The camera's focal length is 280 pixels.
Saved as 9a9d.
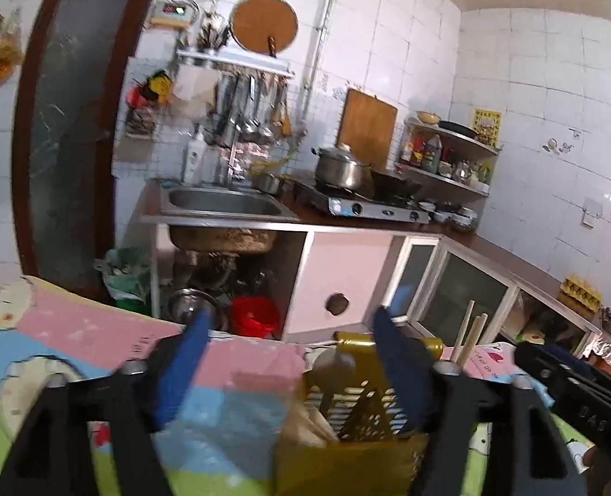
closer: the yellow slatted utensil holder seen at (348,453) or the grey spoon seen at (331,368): yellow slatted utensil holder
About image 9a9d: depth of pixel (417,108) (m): 1.83
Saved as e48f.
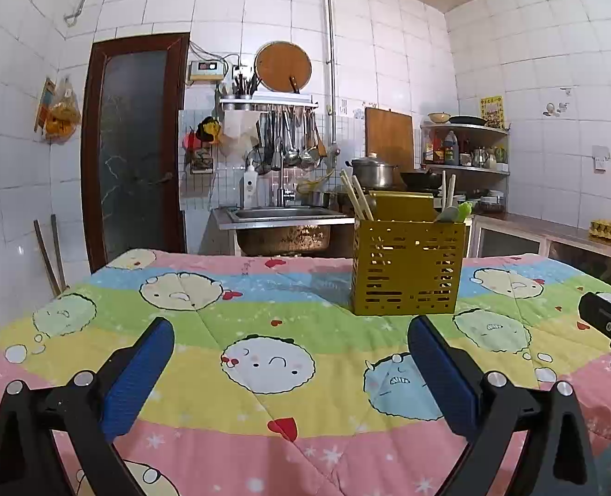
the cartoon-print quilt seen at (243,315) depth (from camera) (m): 0.36
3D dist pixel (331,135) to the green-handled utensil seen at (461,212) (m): 1.52
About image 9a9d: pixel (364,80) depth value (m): 1.54
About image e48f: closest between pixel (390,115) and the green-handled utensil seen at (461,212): green-handled utensil seen at (461,212)
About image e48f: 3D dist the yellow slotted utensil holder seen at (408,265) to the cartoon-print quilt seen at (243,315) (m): 0.23
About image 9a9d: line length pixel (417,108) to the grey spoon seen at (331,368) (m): 2.14
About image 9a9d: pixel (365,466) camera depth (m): 0.17
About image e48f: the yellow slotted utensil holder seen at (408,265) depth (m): 0.36
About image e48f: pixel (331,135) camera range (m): 1.70
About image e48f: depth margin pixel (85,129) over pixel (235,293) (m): 0.79
